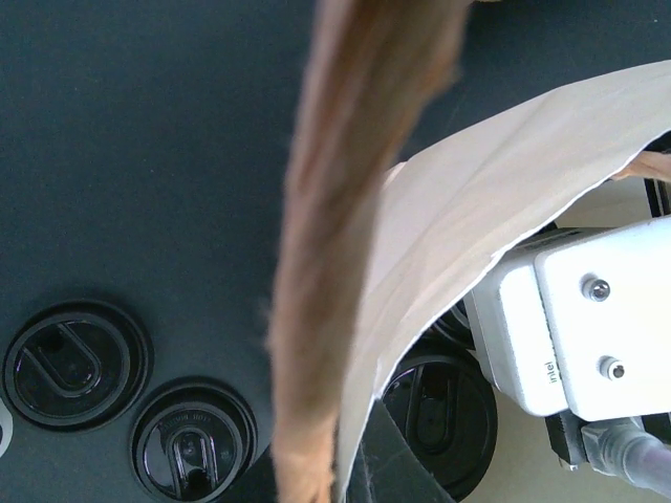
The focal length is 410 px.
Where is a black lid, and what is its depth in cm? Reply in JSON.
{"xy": [78, 362], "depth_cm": 26.1}
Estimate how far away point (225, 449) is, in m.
0.284
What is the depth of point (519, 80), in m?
0.354
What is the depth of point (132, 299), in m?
0.297
